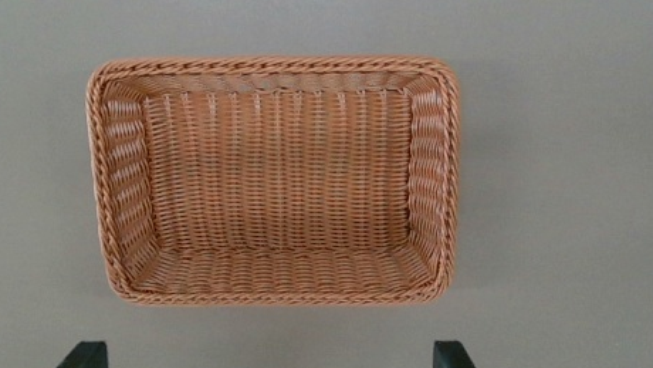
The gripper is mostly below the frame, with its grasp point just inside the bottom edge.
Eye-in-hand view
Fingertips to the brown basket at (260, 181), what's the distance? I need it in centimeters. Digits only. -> 41.9
